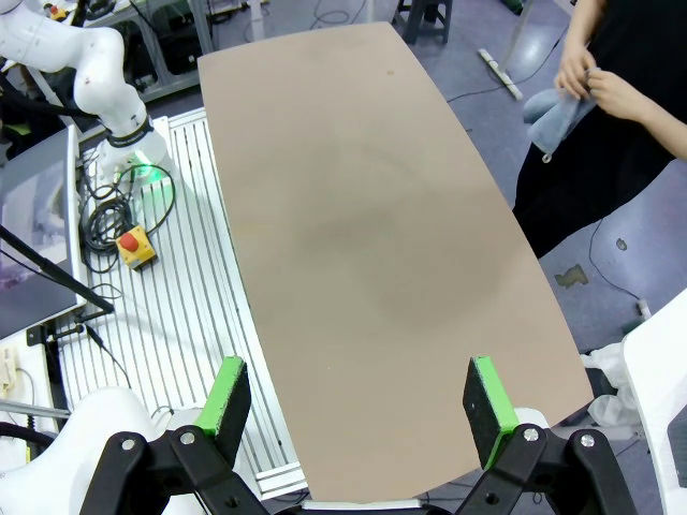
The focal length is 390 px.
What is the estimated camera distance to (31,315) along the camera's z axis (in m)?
0.740

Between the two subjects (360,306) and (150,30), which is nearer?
(360,306)

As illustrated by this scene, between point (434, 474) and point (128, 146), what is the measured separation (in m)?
1.015

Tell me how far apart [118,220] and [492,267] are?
91.1 centimetres

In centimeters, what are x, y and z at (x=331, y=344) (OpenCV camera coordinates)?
(-2.7, 14.1, 69.2)

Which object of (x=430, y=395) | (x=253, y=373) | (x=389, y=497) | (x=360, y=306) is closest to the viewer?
(x=389, y=497)

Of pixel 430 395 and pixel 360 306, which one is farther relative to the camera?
pixel 360 306

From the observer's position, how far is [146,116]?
0.851m

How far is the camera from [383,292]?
2.412 ft

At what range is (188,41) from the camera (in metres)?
1.933

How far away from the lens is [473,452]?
63.0 cm

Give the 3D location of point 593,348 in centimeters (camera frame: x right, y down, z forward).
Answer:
(122.3, 40.5, 162.8)

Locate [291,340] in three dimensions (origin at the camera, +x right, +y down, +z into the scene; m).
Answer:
(-0.099, 0.134, 0.691)

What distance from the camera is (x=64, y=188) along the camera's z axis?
0.863 metres

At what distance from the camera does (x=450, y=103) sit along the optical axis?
2.144m

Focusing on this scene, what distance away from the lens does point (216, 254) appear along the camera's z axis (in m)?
0.896

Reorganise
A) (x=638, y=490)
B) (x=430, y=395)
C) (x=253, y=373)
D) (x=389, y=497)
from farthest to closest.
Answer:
(x=638, y=490), (x=253, y=373), (x=430, y=395), (x=389, y=497)

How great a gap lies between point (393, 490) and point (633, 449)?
5.574 feet

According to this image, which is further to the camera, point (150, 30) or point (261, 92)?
point (150, 30)

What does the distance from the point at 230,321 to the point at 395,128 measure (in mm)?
592

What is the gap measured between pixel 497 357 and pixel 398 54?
0.854m

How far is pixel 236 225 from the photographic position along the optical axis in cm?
76.9

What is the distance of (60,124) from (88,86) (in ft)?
5.628
